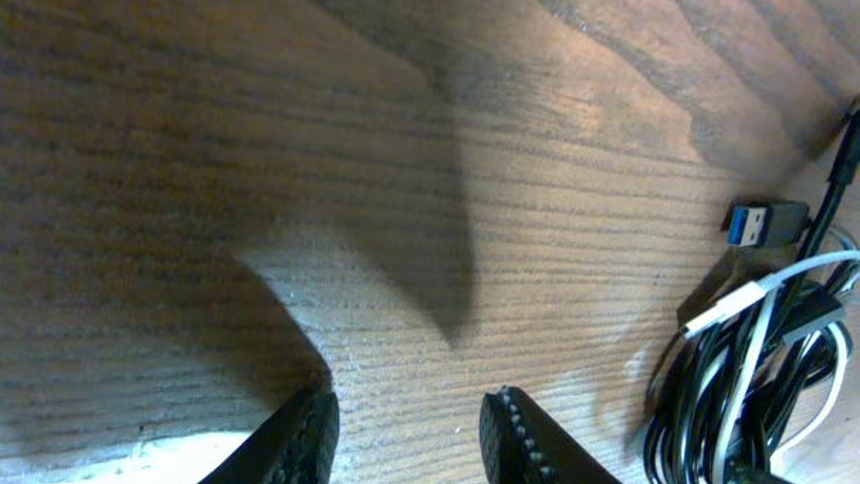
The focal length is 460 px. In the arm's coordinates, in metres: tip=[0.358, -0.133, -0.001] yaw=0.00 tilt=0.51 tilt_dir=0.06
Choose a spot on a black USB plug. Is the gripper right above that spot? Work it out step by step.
Black USB plug: at (769, 223)
Where the gripper would land: (382, 383)
Gap right in the picture ~ 0.136 m
Gap up in the picture ~ 0.017 m
Picture right, in the arm's axes = (cos(yaw), sin(yaw)) = (cos(0.00), sin(0.00)) = (1.000, 0.000)
Picture up, in the arm's axes = (-sin(yaw), cos(yaw)) = (0.000, 1.000)
Move = gap right * picture right + gap up * picture up = 0.136 * (1.000, 0.000) + 0.017 * (0.000, 1.000) = (0.136, 0.017) m
New position = tip + move = (0.358, -0.133) + (0.136, 0.017) = (0.494, -0.116) m
Distance to move = sqrt(0.136**2 + 0.017**2) = 0.137 m
Lined up (within 0.02 m)? 0.137 >= 0.02, so no
